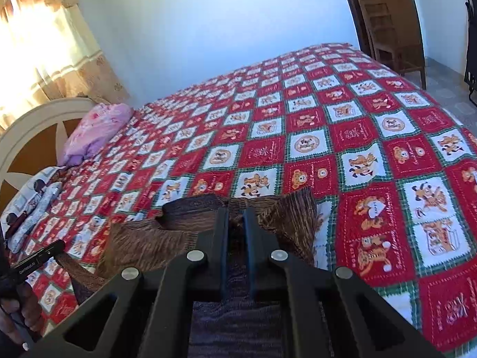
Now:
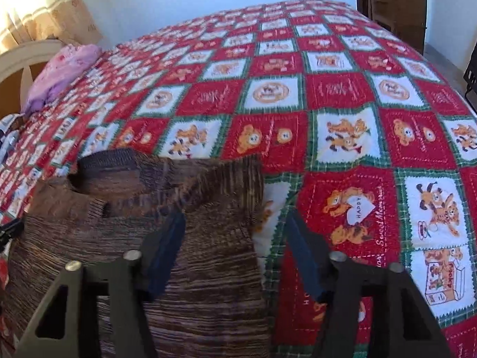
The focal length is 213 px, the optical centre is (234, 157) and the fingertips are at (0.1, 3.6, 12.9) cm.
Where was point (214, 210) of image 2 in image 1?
[288, 223]
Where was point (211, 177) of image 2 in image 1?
[284, 203]
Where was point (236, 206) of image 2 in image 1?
[302, 218]
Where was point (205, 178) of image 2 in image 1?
[280, 204]
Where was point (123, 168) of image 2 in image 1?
[206, 210]
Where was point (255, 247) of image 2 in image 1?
[317, 242]
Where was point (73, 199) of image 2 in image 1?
[164, 235]
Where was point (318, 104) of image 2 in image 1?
[341, 147]
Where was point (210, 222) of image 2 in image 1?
[288, 230]
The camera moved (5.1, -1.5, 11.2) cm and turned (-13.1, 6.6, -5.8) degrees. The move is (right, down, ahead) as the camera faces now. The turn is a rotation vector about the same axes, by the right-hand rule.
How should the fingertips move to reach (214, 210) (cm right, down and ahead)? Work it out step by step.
Same point in image 1: (288, 223)
Lens distortion: too large to triangulate
Estimated depth ≈ 16.9 cm
Right of the camera = (x − centre x) × depth ÷ focal length = (214 − 234) × 16.9 ÷ 213 = -1.6 cm
Down from the camera = (y − centre y) × depth ÷ focal length = (210 − 157) × 16.9 ÷ 213 = 4.2 cm
From the fingertips = (right, down, depth) − fingertips = (-1.6, 4.2, 16.9) − (0.1, 3.6, 12.9) = (-1.7, 0.6, 4.0) cm
Between the fingers? no
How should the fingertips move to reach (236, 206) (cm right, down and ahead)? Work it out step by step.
Same point in image 1: (302, 218)
Lens distortion: too large to triangulate
Estimated depth ≈ 16.7 cm
Right of the camera = (x − centre x) × depth ÷ focal length = (236 − 234) × 16.7 ÷ 213 = 0.2 cm
Down from the camera = (y − centre y) × depth ÷ focal length = (206 − 157) × 16.7 ÷ 213 = 3.8 cm
From the fingertips = (right, down, depth) − fingertips = (0.2, 3.8, 16.7) − (0.1, 3.6, 12.9) = (0.1, 0.2, 3.8) cm
Between the fingers? no
